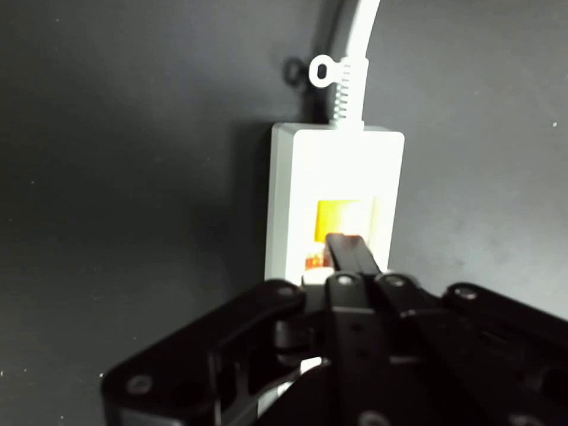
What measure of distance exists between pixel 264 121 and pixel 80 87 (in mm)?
82

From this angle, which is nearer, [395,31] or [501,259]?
[395,31]

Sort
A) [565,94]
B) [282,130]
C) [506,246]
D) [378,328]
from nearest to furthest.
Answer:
[378,328]
[282,130]
[565,94]
[506,246]

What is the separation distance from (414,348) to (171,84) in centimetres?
14.8

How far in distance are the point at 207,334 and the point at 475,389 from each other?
0.185 feet

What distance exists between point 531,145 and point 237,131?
16.7cm

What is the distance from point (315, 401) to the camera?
0.08m

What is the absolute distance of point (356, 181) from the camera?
187 millimetres

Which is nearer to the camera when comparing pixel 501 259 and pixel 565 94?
pixel 565 94

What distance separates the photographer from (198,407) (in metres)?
0.09

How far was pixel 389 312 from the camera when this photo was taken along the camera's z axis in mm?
117

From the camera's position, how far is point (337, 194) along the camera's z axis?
0.611ft

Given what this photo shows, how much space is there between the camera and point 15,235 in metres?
0.19

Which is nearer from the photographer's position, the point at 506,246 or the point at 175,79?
the point at 175,79

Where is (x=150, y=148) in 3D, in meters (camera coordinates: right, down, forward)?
(-0.061, -0.029, 0.196)

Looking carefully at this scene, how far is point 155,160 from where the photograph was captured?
19.8cm

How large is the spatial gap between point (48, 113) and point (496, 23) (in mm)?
217

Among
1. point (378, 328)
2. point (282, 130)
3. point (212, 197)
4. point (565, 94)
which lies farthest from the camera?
point (565, 94)

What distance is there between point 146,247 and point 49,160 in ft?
0.19

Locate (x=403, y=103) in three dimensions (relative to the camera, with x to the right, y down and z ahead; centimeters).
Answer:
(6.0, -5.5, 22.2)

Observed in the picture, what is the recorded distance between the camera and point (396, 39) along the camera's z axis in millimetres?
212

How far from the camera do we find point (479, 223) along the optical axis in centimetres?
25.6

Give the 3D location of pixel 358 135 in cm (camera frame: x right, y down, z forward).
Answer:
(3.1, -3.2, 18.0)
